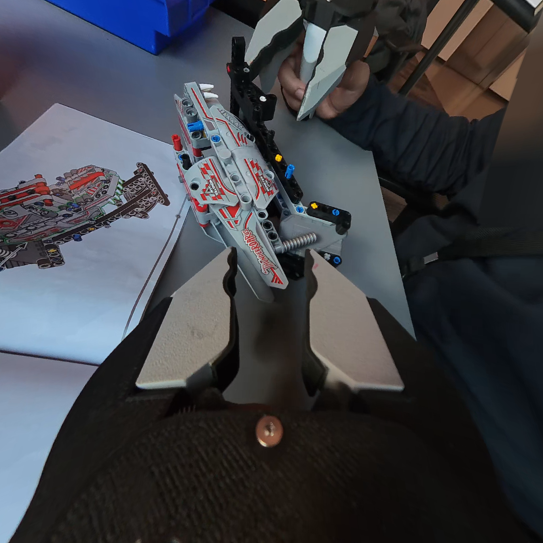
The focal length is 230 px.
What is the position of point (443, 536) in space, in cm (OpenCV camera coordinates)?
(2.8, 4.3, 3.7)

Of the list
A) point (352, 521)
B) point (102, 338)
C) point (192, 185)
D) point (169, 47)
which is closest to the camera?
point (352, 521)

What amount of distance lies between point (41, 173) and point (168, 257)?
0.106 meters

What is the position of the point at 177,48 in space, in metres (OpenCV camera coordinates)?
(-0.121, -0.286, 0.294)

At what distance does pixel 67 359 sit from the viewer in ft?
0.391

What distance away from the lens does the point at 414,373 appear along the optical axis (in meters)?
0.066

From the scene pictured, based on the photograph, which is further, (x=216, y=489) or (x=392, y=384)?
(x=392, y=384)

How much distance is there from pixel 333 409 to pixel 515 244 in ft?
0.877

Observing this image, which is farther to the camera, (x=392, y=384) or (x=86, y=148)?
(x=86, y=148)

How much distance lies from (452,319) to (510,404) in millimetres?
73

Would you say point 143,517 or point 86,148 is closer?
point 143,517

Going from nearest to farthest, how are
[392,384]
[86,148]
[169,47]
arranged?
[392,384] < [86,148] < [169,47]

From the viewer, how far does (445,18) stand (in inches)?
129.08

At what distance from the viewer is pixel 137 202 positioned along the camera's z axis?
177 millimetres

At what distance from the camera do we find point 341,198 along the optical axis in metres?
0.273

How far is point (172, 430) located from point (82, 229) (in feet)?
0.509

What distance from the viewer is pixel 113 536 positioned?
0.122 ft

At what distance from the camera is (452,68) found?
13.075 feet

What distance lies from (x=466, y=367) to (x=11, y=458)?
0.984ft

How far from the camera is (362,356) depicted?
7.0cm

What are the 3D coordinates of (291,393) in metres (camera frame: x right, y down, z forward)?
(0.014, 0.083, 0.154)

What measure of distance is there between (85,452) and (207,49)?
44.3 cm

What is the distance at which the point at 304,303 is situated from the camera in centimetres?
19.0
